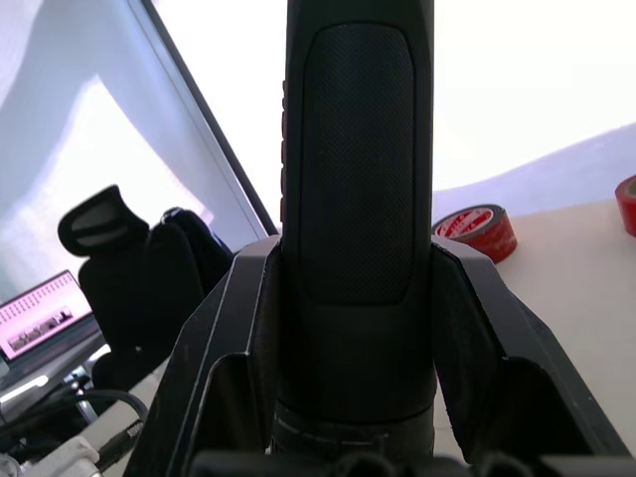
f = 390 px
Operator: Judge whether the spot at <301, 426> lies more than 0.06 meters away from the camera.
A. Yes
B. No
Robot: A. Yes
